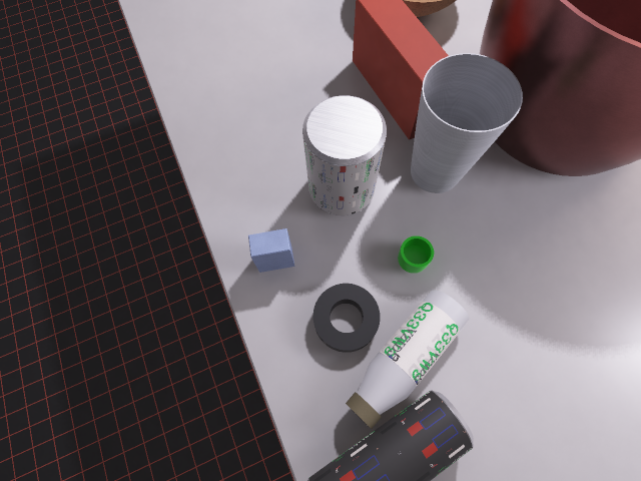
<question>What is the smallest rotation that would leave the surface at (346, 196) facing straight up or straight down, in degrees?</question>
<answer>90</answer>
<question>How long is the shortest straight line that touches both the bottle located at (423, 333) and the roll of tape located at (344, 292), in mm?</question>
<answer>12</answer>
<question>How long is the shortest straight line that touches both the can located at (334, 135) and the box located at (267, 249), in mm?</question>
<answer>52</answer>
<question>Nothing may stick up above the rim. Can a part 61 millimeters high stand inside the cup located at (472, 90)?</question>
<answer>yes</answer>
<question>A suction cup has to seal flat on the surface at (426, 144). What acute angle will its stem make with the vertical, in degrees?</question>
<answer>84</answer>
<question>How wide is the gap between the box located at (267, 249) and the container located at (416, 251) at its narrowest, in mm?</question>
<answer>107</answer>
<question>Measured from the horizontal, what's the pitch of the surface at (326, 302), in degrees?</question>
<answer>1</answer>
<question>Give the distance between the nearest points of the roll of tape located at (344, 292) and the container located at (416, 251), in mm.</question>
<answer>47</answer>
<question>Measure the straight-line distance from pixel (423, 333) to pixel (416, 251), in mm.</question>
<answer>97</answer>
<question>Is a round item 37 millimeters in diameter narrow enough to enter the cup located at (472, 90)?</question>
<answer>yes</answer>
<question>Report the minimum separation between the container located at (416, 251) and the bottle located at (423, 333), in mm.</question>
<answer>24</answer>
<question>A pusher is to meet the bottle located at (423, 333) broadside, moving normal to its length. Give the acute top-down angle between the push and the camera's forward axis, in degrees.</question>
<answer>47</answer>
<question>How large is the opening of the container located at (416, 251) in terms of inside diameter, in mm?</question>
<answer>27</answer>
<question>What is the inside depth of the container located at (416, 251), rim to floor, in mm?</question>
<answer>18</answer>
